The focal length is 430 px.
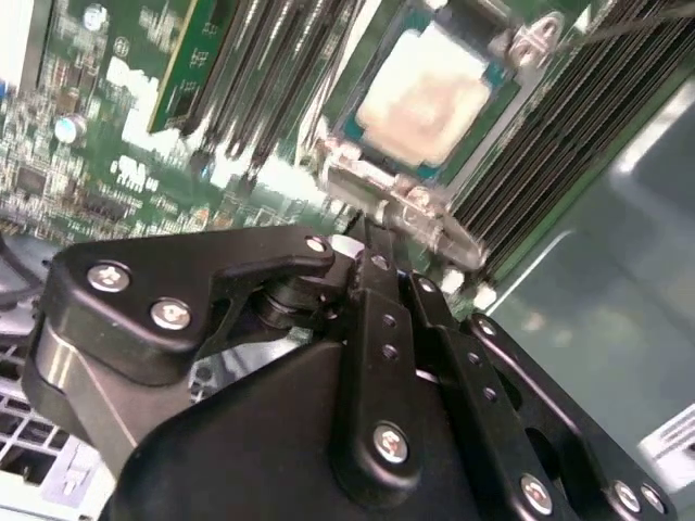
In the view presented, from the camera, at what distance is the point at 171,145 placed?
0.598 feet

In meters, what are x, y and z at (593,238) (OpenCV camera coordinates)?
(0.108, -0.009, 0.187)

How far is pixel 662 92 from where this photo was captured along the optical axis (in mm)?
177

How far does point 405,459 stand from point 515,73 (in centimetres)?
15.9

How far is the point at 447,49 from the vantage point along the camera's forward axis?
16.0 centimetres

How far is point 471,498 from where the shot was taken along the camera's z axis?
0.068 m

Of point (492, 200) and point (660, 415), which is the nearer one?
point (660, 415)

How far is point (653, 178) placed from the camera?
17.5 cm

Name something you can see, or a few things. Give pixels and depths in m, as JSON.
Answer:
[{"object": "green board", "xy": [121, 173], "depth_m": 0.188}, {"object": "cpu cover", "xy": [365, 173], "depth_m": 0.187}, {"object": "ribbed heatsink", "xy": [565, 140], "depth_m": 0.186}, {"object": "pale cpu", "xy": [428, 92], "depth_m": 0.167}]

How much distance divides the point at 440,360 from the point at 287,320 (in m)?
0.039

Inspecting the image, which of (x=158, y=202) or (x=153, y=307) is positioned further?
(x=158, y=202)

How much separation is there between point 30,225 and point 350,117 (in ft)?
0.515

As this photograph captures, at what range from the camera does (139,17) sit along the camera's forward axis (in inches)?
6.17

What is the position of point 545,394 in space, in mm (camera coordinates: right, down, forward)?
(47, 32, 101)

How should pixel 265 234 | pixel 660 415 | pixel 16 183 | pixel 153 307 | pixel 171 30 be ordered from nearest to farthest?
pixel 153 307
pixel 265 234
pixel 660 415
pixel 171 30
pixel 16 183

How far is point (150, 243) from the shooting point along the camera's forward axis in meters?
0.082

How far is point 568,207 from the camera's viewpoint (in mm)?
202

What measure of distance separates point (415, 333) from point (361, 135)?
98mm
